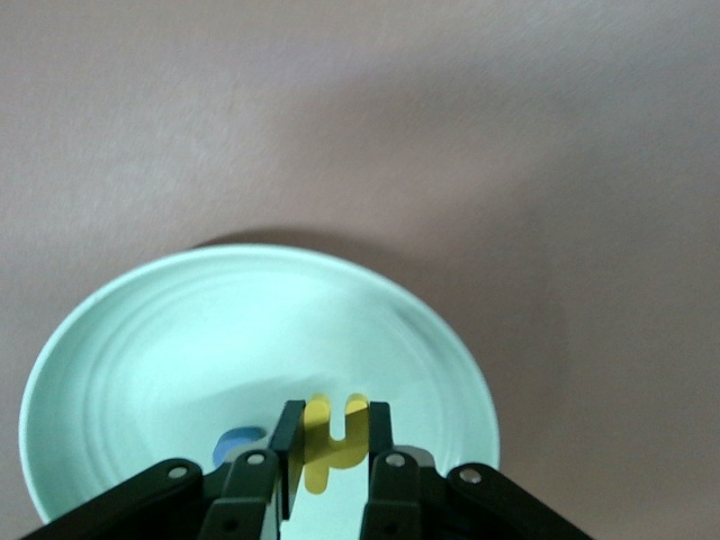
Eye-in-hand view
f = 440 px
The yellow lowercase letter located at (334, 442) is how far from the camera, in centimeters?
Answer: 14.7 centimeters.
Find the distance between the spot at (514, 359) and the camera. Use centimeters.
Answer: 20.4 centimeters.
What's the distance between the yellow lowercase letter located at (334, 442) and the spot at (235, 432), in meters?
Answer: 0.075 meters.
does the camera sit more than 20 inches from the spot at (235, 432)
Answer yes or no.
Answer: No.
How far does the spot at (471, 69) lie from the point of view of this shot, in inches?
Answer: 6.5 inches.
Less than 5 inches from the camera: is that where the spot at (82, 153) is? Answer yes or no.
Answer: No.
